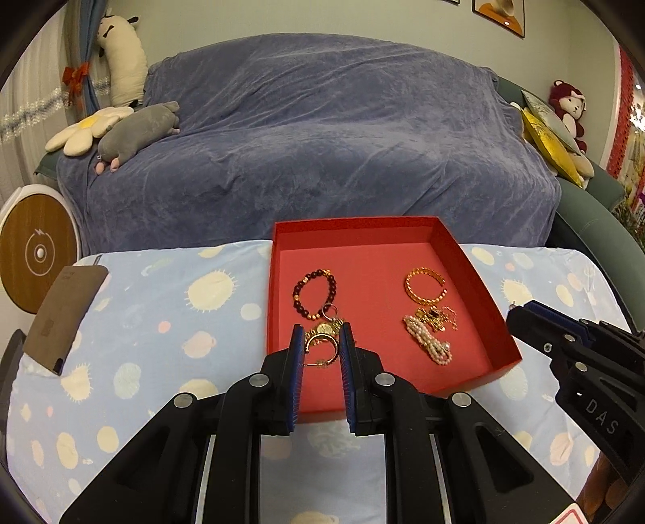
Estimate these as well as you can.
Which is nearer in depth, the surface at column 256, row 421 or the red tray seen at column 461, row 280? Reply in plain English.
Checking the surface at column 256, row 421 against the red tray seen at column 461, row 280, the one with less depth is the surface at column 256, row 421.
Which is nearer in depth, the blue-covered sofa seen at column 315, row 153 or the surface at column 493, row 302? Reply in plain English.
Checking the blue-covered sofa seen at column 315, row 153 against the surface at column 493, row 302, the one with less depth is the surface at column 493, row 302.
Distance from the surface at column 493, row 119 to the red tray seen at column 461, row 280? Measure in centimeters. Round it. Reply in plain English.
The real-world distance between the red tray seen at column 461, row 280 and the surface at column 493, row 119 is approximately 123 centimeters.
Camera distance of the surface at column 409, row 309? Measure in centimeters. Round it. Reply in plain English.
From the lens, the surface at column 409, row 309 is about 29 centimeters away.
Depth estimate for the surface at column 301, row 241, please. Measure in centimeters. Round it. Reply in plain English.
Seen from the camera, the surface at column 301, row 241 lies at a depth of 35 centimeters.
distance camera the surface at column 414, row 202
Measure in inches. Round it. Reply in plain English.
Measured from the camera, the surface at column 414, row 202 is 29 inches away.
